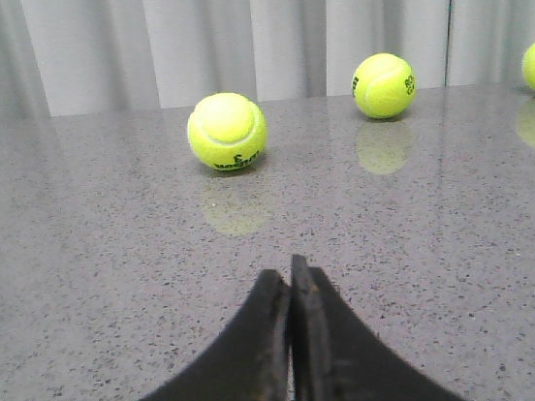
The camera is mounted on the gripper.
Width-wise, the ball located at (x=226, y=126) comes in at 6.6 cm.
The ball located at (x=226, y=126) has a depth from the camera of 38.8 cm.
